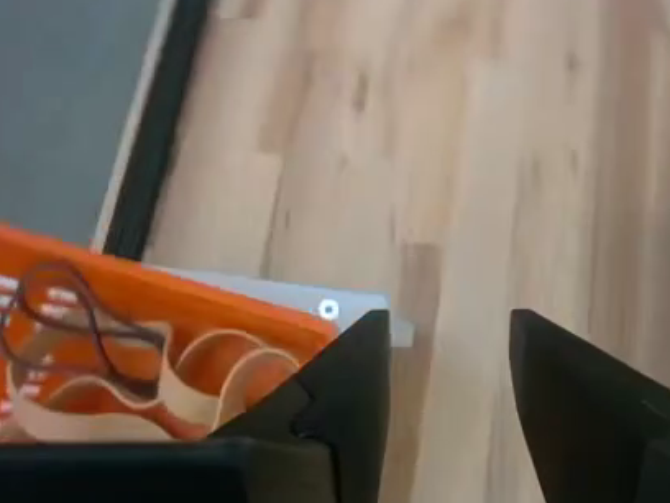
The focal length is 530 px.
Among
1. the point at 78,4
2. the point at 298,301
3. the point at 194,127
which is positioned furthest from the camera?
the point at 78,4

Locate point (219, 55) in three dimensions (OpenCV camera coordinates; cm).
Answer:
(-9.4, -16.2, 45.2)

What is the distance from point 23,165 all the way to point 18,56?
1.158ft

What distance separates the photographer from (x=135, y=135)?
17.21 inches

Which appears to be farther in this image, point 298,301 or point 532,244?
point 532,244

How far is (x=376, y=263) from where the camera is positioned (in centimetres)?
37.5

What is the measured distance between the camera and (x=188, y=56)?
1.480 ft

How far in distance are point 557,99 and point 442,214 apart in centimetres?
12.1

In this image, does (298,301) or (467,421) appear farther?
(467,421)

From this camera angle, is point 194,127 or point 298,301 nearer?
point 298,301

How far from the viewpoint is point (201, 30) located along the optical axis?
0.461 meters

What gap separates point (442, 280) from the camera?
36.0 cm

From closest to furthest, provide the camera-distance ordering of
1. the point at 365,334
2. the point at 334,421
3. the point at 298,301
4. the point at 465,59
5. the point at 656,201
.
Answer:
the point at 334,421 < the point at 365,334 < the point at 298,301 < the point at 656,201 < the point at 465,59

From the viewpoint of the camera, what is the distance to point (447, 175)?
1.237 feet

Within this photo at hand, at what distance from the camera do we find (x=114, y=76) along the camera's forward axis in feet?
5.104

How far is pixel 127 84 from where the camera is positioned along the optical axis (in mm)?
1541

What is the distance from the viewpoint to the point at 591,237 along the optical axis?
34.0cm

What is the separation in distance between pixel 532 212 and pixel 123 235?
0.298 meters

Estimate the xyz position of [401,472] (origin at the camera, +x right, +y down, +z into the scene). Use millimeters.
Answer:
(43, 141, 339)

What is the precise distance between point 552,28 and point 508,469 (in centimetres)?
31.7

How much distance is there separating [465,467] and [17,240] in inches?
10.64

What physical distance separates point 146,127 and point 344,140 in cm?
15.6

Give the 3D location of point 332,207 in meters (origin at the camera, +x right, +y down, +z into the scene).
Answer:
(0.000, -0.032, 0.394)
